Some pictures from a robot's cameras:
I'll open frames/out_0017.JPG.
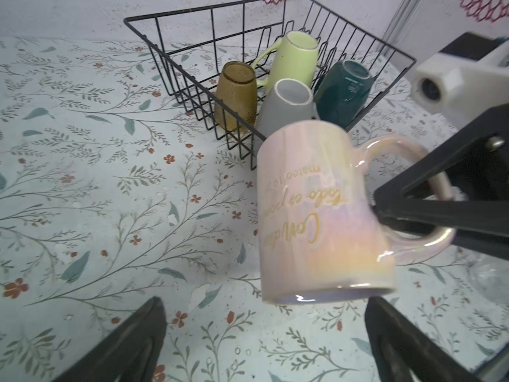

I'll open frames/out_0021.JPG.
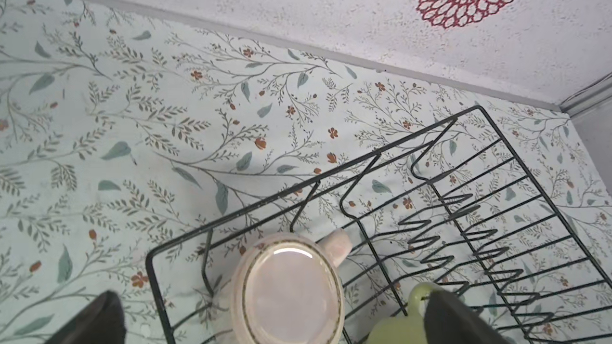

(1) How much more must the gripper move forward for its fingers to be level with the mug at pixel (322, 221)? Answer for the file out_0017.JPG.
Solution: Around 4 cm.
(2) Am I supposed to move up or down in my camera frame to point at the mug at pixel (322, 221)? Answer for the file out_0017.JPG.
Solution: Up.
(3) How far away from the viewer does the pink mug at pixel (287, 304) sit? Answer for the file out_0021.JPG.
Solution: Around 22 cm.
